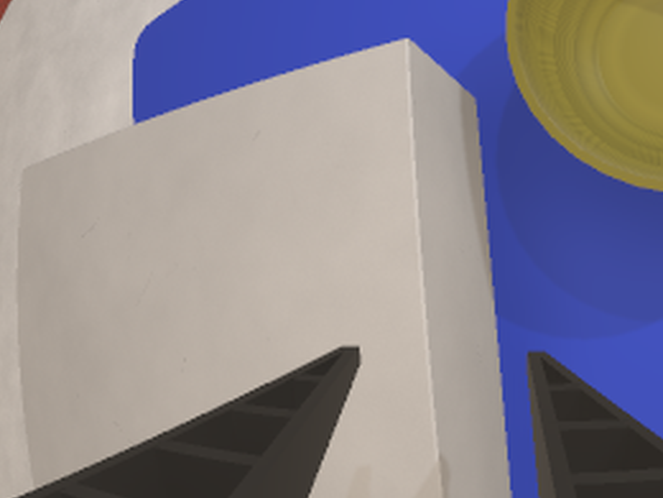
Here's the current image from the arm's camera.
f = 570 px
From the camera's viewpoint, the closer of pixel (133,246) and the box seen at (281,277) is the box seen at (281,277).
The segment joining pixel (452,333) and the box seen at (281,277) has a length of 2.3 inches.
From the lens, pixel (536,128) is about 8.1 inches away.
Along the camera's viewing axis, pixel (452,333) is 6.8 inches out.
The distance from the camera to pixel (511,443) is 8.1 inches.
